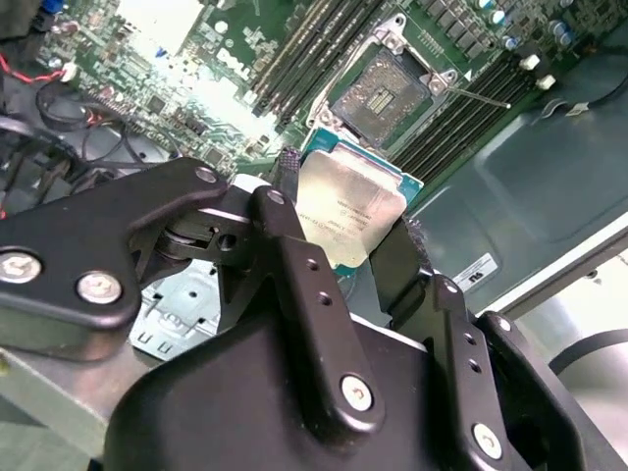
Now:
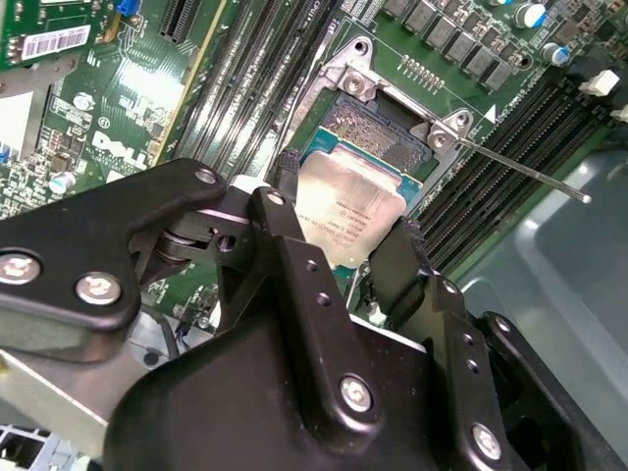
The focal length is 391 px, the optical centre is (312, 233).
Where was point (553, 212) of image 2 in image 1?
[499, 145]
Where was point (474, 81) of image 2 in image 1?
[461, 52]
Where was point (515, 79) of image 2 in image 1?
[484, 55]
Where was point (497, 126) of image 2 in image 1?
[471, 83]
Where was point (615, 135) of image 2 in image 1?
[538, 100]
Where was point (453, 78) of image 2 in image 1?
[449, 49]
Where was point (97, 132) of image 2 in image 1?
[222, 49]
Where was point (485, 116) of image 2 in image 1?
[464, 75]
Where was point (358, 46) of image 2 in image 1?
[397, 20]
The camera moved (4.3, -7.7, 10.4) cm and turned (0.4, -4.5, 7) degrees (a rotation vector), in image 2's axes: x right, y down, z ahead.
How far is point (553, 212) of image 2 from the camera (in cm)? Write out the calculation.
Match in image 1: (499, 145)
Lens distortion: small
Without the rotation = (499, 145) rotated by (-0.4, 4.5, -7) degrees = (525, 119)
Shift in y = 119 - 212 = -93 px
Pixels from centre = 119 - 233 = -114 px
Depth = (focal length × move down - pixels from centre × move ahead) / shift = (391 × (-7.7) - (-114) × 10.4) / (-93) = (-3010.7 - (-1185.6)) / (-93) = -1825.1 / (-93) = 19.6 cm
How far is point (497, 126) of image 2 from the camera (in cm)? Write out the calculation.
Match in image 1: (471, 83)
Lens distortion: small
Without the rotation = (471, 83) rotated by (-0.4, 4.5, -7) degrees = (487, 60)
Shift in y = 60 - 126 = -66 px
Pixels from centre = 60 - 233 = -173 px
Depth = (focal length × move down - pixels from centre × move ahead) / shift = (391 × (-7.7) - (-173) × 10.4) / (-66) = (-3010.7 - (-1799.2)) / (-66) = -1211.5 / (-66) = 18.4 cm
